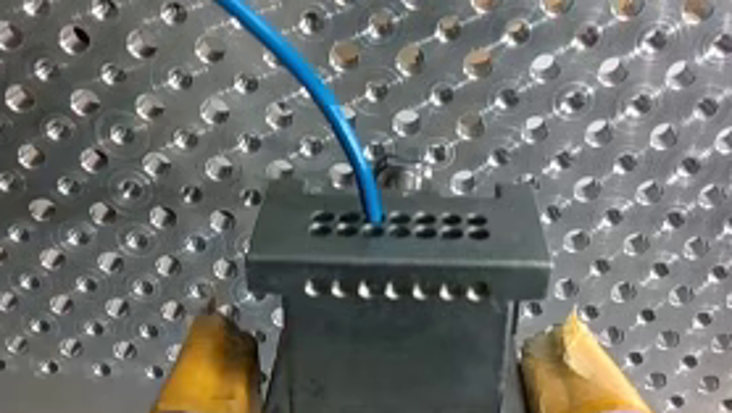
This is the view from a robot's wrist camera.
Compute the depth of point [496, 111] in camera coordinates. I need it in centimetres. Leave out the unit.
24.6

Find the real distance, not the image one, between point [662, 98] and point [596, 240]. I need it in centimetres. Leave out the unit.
5.3

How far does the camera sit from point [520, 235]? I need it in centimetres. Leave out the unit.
13.6

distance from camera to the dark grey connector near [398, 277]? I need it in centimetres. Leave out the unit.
13.4

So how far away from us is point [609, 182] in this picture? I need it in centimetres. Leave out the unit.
25.6

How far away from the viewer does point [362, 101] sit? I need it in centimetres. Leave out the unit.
24.6

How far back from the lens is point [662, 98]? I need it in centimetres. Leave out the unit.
24.1

